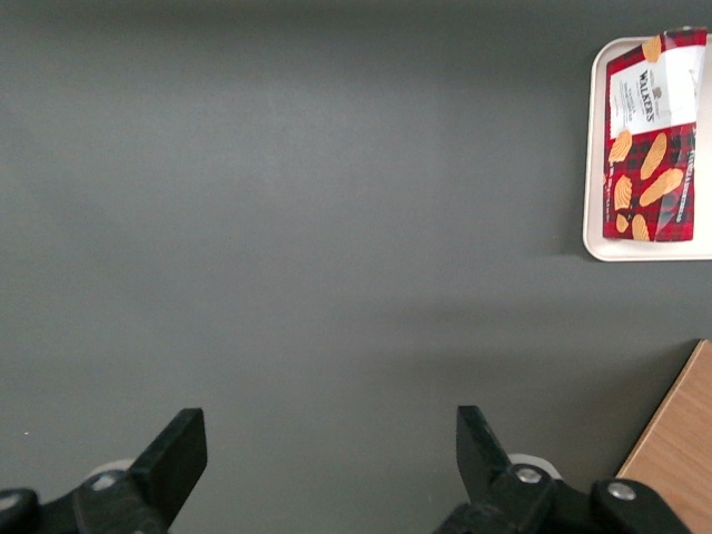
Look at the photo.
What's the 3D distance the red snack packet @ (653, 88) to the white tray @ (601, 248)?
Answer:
0.192 m.
